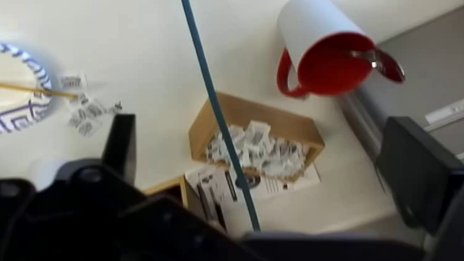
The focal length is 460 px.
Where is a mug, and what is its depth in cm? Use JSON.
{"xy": [324, 37], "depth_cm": 50.9}
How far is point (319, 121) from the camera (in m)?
0.732
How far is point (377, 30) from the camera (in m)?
0.629
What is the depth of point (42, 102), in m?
0.624
